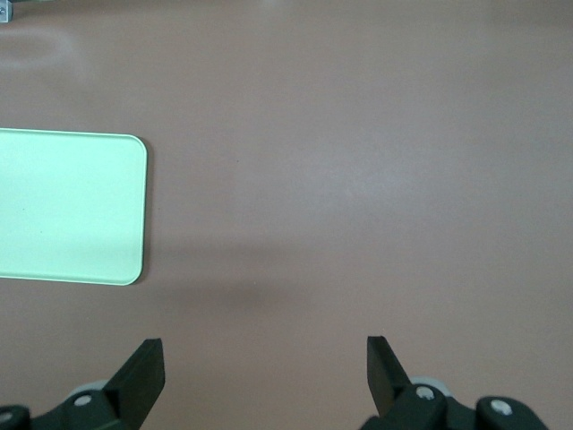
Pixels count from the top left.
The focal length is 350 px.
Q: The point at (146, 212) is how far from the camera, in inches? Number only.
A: 24.2
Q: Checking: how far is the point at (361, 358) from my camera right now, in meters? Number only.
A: 0.607
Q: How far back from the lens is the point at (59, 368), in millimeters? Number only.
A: 628
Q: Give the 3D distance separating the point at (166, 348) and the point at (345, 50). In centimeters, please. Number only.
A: 61.2
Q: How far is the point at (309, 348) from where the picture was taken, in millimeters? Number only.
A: 610
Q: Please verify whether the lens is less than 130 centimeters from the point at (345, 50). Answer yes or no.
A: Yes.
